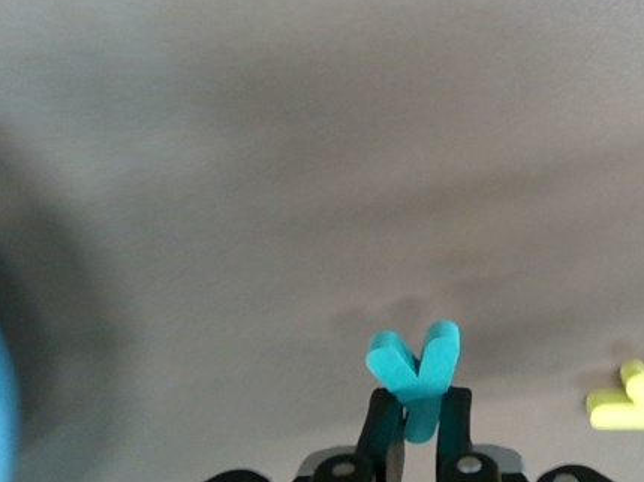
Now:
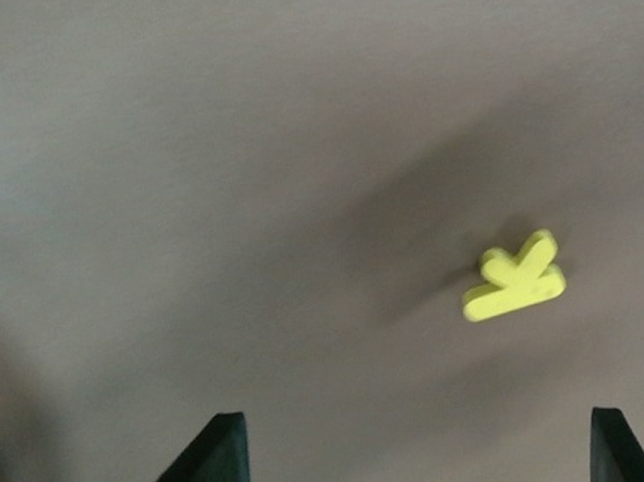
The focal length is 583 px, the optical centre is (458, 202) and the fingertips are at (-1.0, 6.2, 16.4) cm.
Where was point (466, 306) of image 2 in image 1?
[592, 409]
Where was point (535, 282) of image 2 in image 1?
out of view
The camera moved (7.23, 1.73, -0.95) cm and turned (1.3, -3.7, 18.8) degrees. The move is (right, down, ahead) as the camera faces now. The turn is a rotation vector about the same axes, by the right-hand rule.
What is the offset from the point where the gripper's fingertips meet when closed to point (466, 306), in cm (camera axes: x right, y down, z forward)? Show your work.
In image 1: (592, 409)
Lens distortion: small
With the camera's turn undone = (592, 409) rotated by (-1.3, 3.7, -18.8) degrees = (697, 366)
Parallax in x = 697 − 466 = 231 px
Pixels from centre = 697 − 458 = 239 px
Depth = (focal length × move right − pixels from centre × move ahead) ÷ parallax = (583 × 7.23 − 239 × (-0.95)) ÷ 231 = (4215.09 − (-227.05)) ÷ 231 = 4442.14 ÷ 231 = 19.2 cm
Right of the camera = (x − centre x) × depth ÷ focal length = (466 − 458) × 19.2 ÷ 583 = 0.3 cm
Down from the camera = (y − centre y) × depth ÷ focal length = (306 − 202) × 19.2 ÷ 583 = 3.4 cm
Offset = (right, down, depth) − fingertips = (0.3, 3.4, 19.2) − (-1.0, 6.2, 16.4) = (1.3, -2.8, 2.8) cm
Between the fingers? no
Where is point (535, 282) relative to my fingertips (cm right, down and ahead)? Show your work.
In image 1: out of view, so can't triangulate
Depth by eye ≈ 18.8 cm
Right of the camera = (x − centre x) × depth ÷ focal length = (535 − 458) × 18.8 ÷ 583 = 2.5 cm
Down from the camera = (y − centre y) × depth ÷ focal length = (282 − 202) × 18.8 ÷ 583 = 2.6 cm
Offset = (right, down, depth) − fingertips = (2.5, 2.6, 18.8) − (-1.0, 6.2, 16.4) = (3.5, -3.6, 2.4) cm
Between the fingers? no
